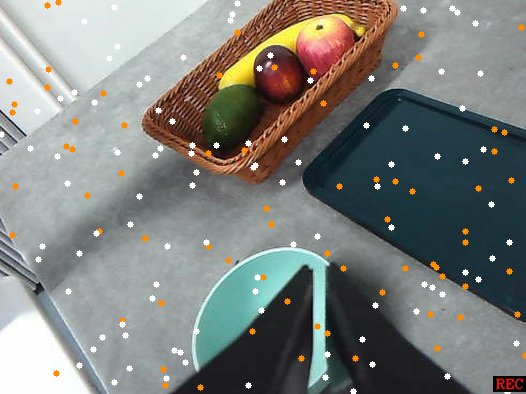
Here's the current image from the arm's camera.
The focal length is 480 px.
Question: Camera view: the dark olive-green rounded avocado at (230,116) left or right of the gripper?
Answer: Left, I think.

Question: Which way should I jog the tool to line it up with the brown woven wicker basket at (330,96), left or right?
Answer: The answer is right.

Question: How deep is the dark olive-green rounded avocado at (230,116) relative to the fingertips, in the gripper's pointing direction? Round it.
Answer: It's 41 cm.

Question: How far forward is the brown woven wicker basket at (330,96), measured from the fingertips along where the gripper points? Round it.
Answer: 43 cm from the fingertips.

